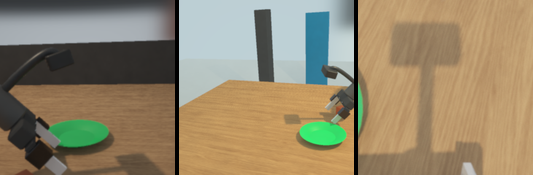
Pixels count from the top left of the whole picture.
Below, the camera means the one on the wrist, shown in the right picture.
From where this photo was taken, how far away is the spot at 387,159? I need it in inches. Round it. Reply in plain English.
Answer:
In camera coordinates, the spot at 387,159 has a depth of 6 inches.
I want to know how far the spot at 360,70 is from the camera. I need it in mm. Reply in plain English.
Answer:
The distance between the lens and the spot at 360,70 is 172 millimeters.
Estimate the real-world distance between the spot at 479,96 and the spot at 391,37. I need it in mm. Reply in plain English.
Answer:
In the real scene, the spot at 479,96 and the spot at 391,37 are separated by 115 millimeters, point to point.
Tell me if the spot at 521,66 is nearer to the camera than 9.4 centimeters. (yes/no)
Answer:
no
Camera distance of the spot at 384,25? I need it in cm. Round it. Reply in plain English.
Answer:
From the lens, the spot at 384,25 is about 20 centimeters away.
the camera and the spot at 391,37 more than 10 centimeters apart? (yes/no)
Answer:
yes
